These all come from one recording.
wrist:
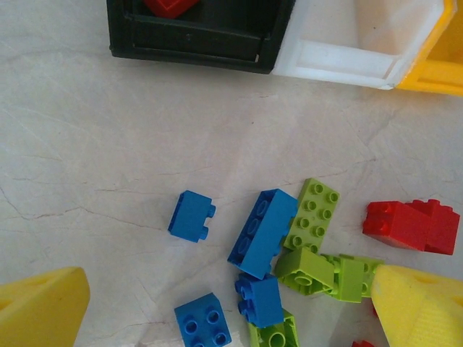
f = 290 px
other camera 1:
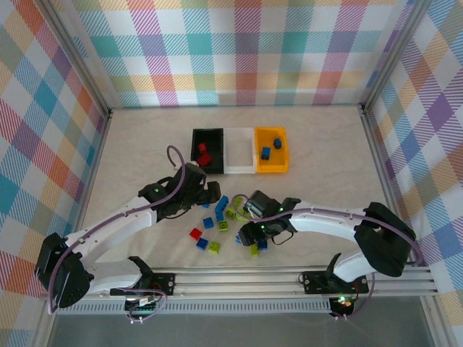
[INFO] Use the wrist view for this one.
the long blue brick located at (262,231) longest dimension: 0.063 metres
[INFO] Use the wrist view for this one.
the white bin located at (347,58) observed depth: 0.231 metres
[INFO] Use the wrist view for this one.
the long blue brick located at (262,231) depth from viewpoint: 0.203 metres
